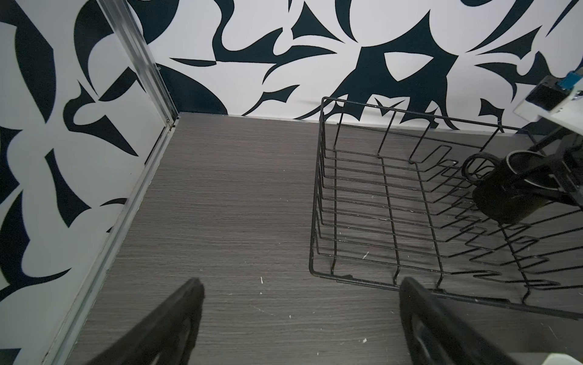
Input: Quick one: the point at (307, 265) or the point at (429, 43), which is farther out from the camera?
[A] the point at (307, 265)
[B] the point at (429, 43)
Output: [B] the point at (429, 43)
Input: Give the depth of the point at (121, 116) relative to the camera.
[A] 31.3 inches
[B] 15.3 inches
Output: [B] 15.3 inches
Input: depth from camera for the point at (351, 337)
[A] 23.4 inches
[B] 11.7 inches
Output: [B] 11.7 inches
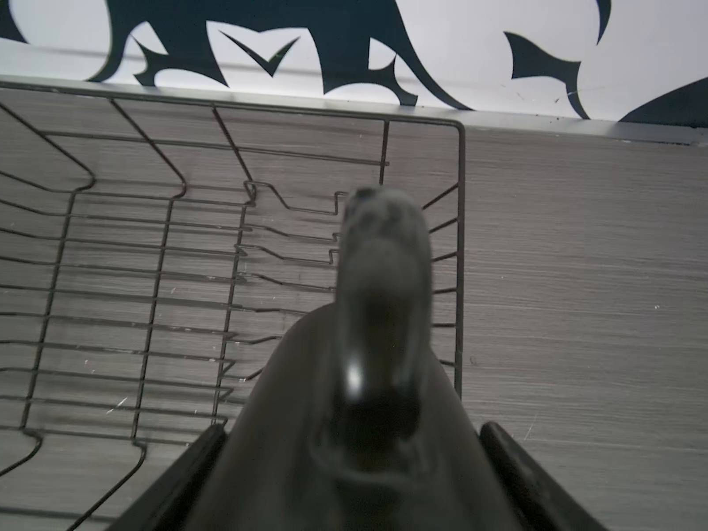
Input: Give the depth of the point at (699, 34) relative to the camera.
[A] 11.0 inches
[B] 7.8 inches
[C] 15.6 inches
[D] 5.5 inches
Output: [A] 11.0 inches
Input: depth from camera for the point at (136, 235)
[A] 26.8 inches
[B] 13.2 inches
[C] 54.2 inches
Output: [B] 13.2 inches
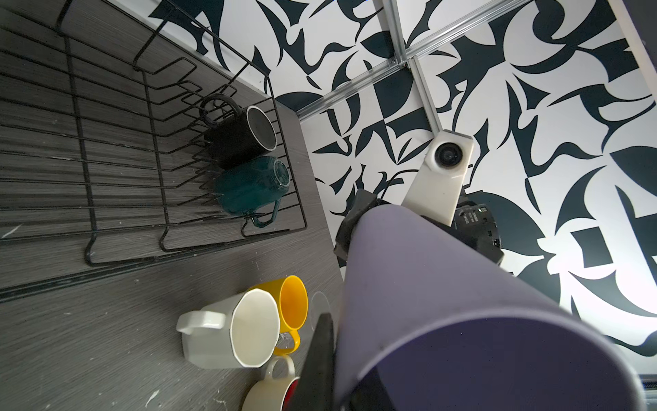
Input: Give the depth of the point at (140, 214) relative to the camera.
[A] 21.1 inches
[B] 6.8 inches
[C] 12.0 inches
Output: [C] 12.0 inches
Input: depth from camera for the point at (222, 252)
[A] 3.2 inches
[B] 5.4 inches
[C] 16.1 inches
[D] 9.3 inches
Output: [C] 16.1 inches
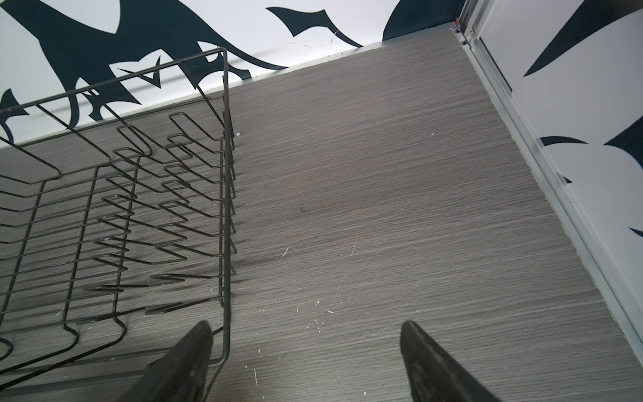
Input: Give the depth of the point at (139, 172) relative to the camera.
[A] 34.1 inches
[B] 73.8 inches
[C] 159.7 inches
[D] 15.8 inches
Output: [D] 15.8 inches
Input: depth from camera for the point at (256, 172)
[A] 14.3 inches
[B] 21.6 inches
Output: [A] 14.3 inches
